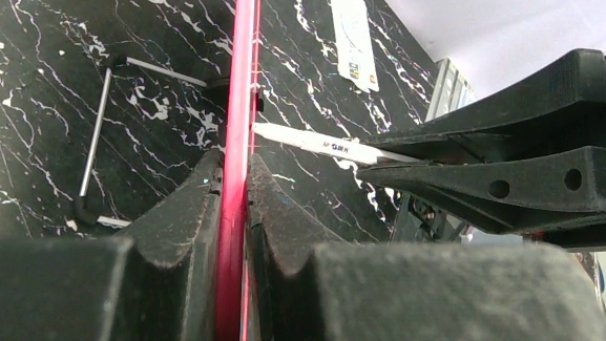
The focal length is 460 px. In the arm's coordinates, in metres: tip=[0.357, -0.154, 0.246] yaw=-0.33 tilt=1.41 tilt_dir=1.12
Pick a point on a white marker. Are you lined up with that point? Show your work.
White marker: pixel (320, 144)
Where the gripper would land, going straight down: (29, 258)
Error right in the image ≈ 0.084 m
Error up in the image ≈ 0.041 m
Image right, in the arm's axes = (cos(yaw), sin(yaw)) = (cos(-0.33), sin(-0.33)) = (0.946, -0.324)
Image up, in the arm's axes = (-sin(yaw), cos(yaw)) = (0.324, 0.946)
Move = error right × image right + error up × image up = 0.084 × (0.946, -0.324) + 0.041 × (0.324, 0.946) = (0.093, 0.012) m
New position = tip + move = (0.357, -0.154) + (0.093, 0.012) = (0.450, -0.142) m
Length of the move = √(0.093² + 0.012²) = 0.094 m
Lined up (within 0.02 m)? 0.094 ≥ 0.02, so no
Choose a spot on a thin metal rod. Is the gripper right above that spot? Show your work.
Thin metal rod: pixel (131, 61)
Where the gripper would land, going straight down: (29, 258)
Error right in the image ≈ 0.053 m
Error up in the image ≈ 0.184 m
Image right, in the arm's axes = (cos(yaw), sin(yaw)) = (cos(-0.33), sin(-0.33)) = (0.946, -0.324)
Image up, in the arm's axes = (-sin(yaw), cos(yaw)) = (0.324, 0.946)
Move = error right × image right + error up × image up = 0.053 × (0.946, -0.324) + 0.184 × (0.324, 0.946) = (0.110, 0.157) m
New position = tip + move = (0.357, -0.154) + (0.110, 0.157) = (0.467, 0.003) m
Length of the move = √(0.110² + 0.157²) = 0.192 m
Lined up (within 0.02 m)? 0.192 ≥ 0.02, so no
